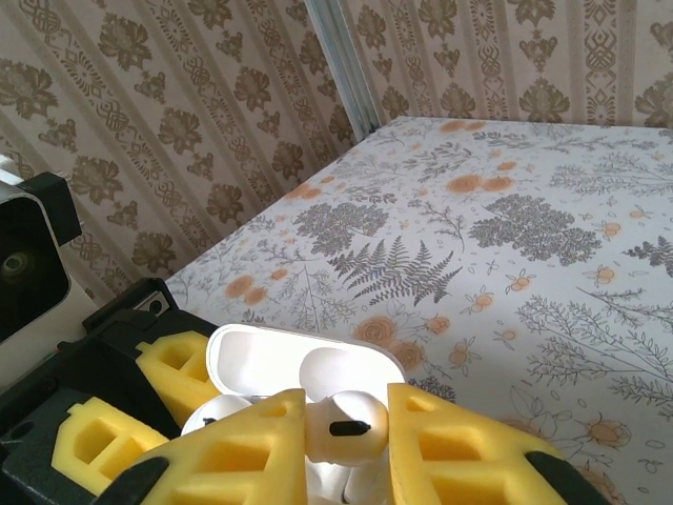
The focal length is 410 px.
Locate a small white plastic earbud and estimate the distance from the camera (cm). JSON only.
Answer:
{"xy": [352, 417], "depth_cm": 8.3}

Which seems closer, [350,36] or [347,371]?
[347,371]

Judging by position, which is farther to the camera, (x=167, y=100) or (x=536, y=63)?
(x=167, y=100)

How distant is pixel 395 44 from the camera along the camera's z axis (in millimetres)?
665

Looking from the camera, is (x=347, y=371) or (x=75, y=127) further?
(x=75, y=127)

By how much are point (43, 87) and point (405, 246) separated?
50.5 centimetres

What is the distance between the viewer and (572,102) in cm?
50.7

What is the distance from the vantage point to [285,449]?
0.07 m

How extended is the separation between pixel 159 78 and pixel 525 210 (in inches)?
21.09

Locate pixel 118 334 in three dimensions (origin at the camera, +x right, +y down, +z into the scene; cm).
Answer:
(-7.9, 2.9, 14.5)

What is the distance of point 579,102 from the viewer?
499 millimetres

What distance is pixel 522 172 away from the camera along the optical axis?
0.48 metres

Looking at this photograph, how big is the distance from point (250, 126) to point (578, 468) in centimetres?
64.8

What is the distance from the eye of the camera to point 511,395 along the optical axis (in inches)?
10.92

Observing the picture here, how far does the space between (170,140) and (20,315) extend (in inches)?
22.52

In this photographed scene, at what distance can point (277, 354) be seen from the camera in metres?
0.11

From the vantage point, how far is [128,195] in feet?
2.03

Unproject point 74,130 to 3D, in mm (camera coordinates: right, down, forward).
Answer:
(-364, -166, 557)
